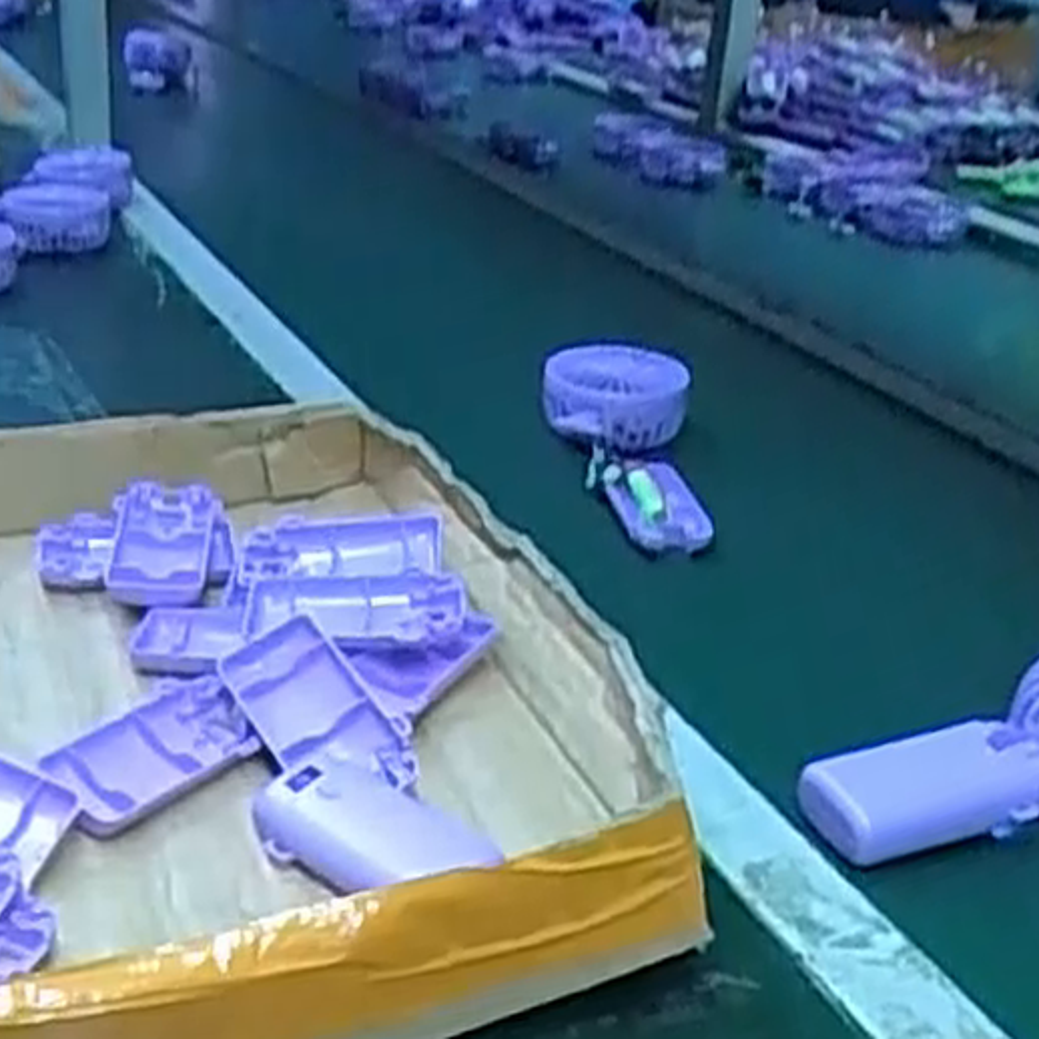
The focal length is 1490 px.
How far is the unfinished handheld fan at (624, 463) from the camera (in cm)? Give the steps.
Endpoints: (642, 346), (642, 551)
Actual span ≈ 12.1 cm
Apparent span = 551 - 346 = 205 px
Distance from the camera = focal length * actual span / apparent span = 1490 * 12.1 / 205 = 87.9 cm
